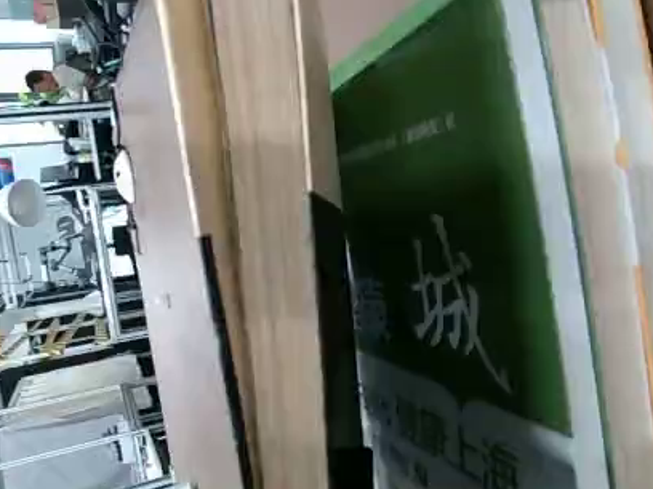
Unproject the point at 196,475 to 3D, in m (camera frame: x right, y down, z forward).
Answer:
(-0.275, 0.491, 1.315)

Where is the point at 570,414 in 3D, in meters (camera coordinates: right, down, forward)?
(0.056, 0.039, 0.137)

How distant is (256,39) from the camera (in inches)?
3.86

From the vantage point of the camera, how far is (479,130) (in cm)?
15.0

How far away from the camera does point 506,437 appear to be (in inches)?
6.45

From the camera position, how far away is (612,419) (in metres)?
0.139

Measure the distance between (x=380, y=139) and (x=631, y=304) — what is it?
97 mm

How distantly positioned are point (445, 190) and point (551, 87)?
4.4 cm

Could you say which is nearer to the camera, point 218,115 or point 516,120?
point 218,115

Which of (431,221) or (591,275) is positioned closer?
(591,275)

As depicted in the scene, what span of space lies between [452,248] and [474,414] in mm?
49

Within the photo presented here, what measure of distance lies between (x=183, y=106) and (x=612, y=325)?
0.106 meters

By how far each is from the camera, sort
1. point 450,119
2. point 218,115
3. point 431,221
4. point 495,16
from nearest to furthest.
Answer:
1. point 218,115
2. point 495,16
3. point 450,119
4. point 431,221

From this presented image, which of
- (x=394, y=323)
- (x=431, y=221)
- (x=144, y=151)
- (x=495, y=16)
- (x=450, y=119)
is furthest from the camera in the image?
(x=144, y=151)

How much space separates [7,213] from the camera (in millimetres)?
1404

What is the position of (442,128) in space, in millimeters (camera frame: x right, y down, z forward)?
(32, -31, 167)

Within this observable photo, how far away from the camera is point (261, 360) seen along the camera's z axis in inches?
4.02

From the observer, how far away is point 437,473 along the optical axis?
0.681 feet

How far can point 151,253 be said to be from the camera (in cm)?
145.7

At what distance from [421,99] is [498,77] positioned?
0.038m

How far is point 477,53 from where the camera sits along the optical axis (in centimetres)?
14.4

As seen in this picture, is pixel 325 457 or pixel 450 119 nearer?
pixel 325 457

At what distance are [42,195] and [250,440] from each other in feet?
5.058
